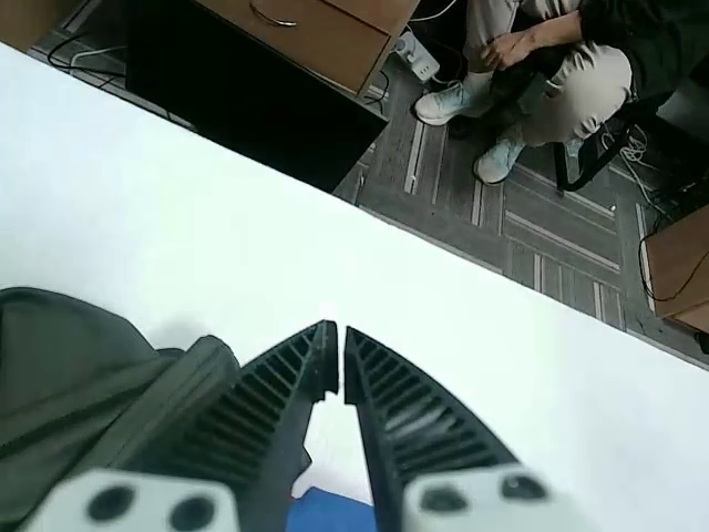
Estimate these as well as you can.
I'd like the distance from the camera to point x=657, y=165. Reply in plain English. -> About 1.97 meters from the camera.
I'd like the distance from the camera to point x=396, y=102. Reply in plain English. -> About 1.54 meters from the camera.
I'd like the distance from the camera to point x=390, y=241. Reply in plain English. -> About 0.41 meters from the camera.
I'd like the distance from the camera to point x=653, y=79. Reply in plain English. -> About 1.19 meters from the camera.
